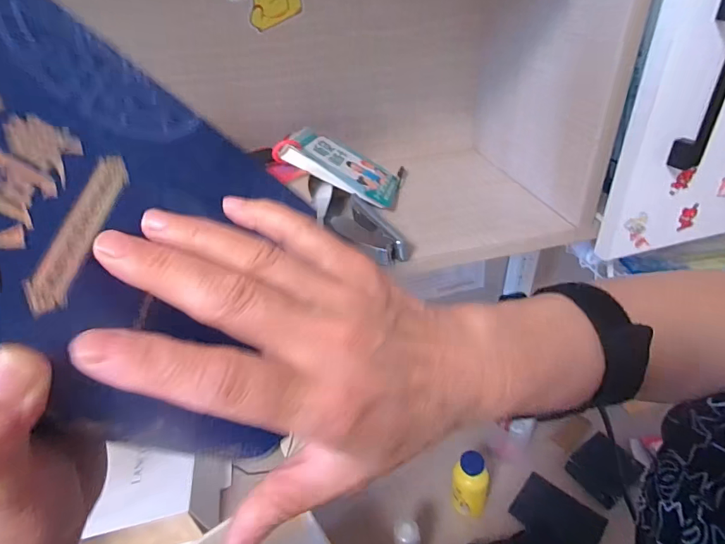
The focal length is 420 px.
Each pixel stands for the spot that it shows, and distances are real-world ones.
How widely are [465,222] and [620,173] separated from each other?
158mm

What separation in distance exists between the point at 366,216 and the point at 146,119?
284mm

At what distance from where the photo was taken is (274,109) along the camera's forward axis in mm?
585

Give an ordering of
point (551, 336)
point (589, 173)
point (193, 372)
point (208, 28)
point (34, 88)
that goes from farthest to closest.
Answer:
point (208, 28) > point (589, 173) > point (551, 336) > point (34, 88) > point (193, 372)

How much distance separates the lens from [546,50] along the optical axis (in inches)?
17.38

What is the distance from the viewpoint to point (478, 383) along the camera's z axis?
18.3 cm

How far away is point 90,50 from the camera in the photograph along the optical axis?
0.606ft

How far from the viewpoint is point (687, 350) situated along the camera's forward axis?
0.23m

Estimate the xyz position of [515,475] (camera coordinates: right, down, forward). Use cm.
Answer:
(27.7, 36.9, 75.7)

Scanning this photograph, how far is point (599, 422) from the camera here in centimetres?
79.0

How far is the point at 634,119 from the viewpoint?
1.172 feet

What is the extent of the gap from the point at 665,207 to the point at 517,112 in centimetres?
20.7

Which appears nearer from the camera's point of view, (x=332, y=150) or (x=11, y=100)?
(x=11, y=100)

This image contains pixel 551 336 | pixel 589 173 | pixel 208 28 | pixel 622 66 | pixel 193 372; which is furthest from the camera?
pixel 208 28

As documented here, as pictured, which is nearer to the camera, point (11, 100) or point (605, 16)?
point (11, 100)

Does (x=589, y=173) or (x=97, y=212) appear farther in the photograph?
(x=589, y=173)

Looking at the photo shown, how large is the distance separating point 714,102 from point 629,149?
63 mm

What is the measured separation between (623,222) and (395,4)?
39.1 cm

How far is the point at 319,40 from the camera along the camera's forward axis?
1.818 ft

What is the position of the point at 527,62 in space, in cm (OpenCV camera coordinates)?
(19.0, -24.0, 47.9)

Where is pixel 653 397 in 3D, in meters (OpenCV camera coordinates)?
(0.171, 0.074, 0.245)

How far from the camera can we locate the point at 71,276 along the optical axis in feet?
0.49

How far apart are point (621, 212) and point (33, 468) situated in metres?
0.46
